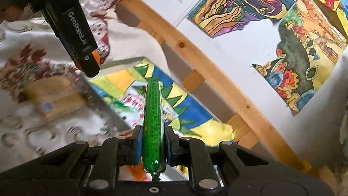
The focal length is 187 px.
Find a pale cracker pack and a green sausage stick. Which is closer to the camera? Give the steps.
Pale cracker pack: at (57, 99), depth ≈ 27.7 cm
Green sausage stick: at (153, 120), depth ≈ 13.8 cm
Depths: 13.8 < 27.7
Answer: green sausage stick
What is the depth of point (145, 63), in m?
0.563
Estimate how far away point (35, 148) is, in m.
0.204
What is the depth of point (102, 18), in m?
0.561
